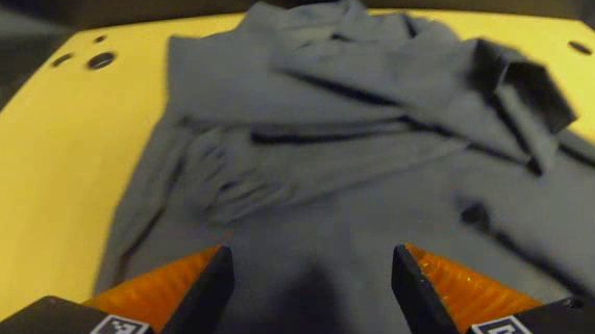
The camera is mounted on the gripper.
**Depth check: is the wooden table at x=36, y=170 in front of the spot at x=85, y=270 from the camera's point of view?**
no

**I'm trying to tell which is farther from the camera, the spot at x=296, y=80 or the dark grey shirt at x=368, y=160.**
the spot at x=296, y=80

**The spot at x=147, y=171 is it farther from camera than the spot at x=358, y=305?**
yes

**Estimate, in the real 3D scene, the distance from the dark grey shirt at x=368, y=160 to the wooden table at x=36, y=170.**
~34.1 cm

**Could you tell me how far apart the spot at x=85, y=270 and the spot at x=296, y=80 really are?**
~28.5 cm

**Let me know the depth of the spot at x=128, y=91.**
~36.5 cm

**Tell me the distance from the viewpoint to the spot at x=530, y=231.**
~20.0 cm

